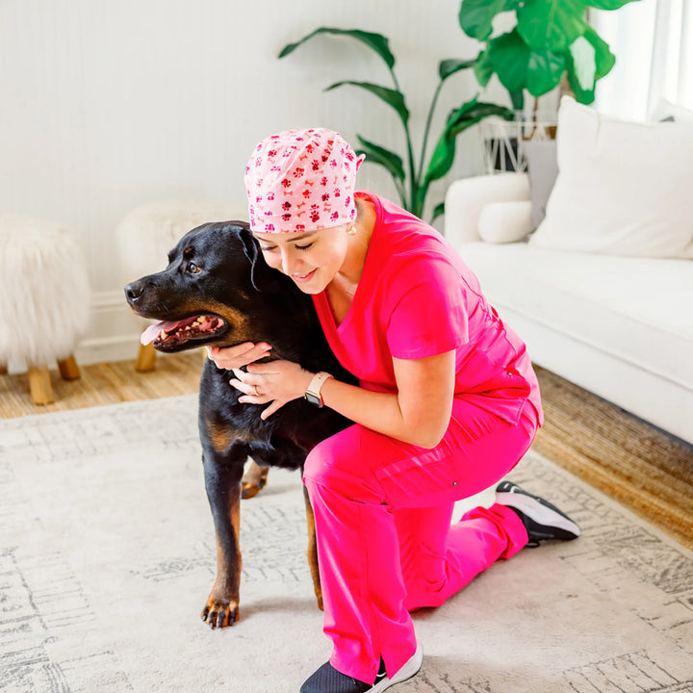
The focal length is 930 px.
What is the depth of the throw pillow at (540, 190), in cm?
319.9
